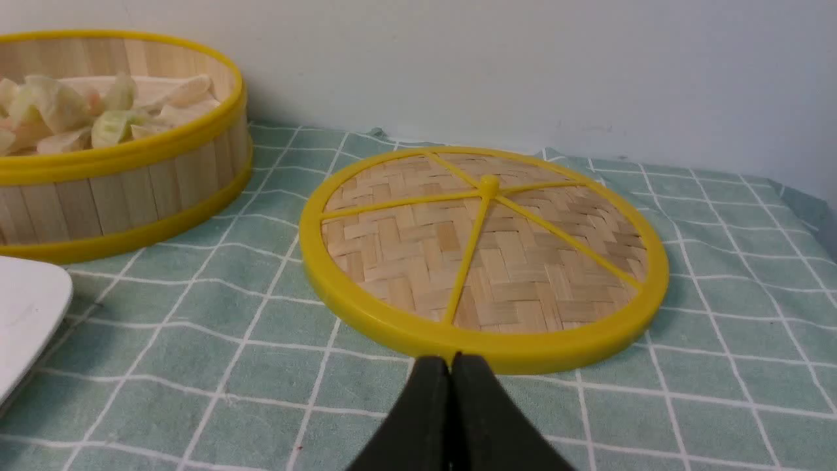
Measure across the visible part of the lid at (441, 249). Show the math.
Real span ≈ 24.7 cm
Edges: (299, 221), (664, 295)
Apparent span = sqrt((664 - 299)^2 + (295 - 221)^2) = 372 px
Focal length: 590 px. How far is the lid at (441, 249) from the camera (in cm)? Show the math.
Distance from the camera = focal length * real span / apparent span = 590 * 24.7 / 372 = 39.2 cm
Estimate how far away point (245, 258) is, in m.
0.40
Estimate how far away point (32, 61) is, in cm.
52.1
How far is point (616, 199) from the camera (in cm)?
46.6
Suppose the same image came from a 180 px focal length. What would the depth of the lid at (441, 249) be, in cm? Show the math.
Distance from the camera = focal length * real span / apparent span = 180 * 24.7 / 372 = 12.0 cm
